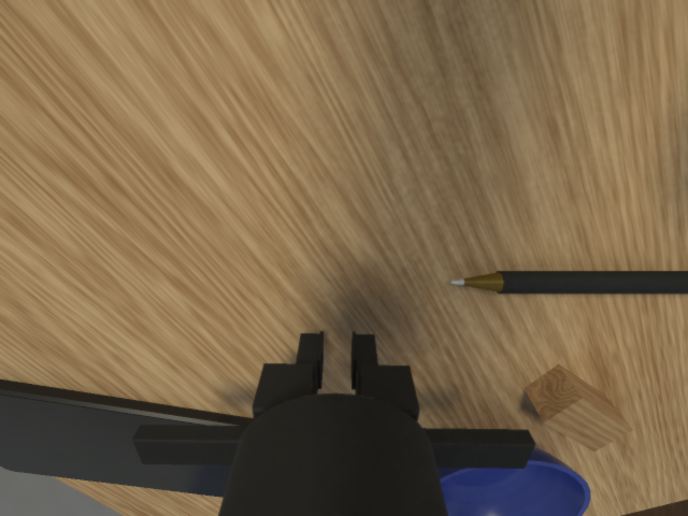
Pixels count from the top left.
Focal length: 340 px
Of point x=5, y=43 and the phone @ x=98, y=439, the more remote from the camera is the phone @ x=98, y=439.
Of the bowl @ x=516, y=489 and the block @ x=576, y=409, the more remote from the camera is the bowl.
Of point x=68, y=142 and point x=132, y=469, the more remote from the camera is point x=132, y=469.
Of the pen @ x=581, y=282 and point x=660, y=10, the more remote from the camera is the pen @ x=581, y=282.
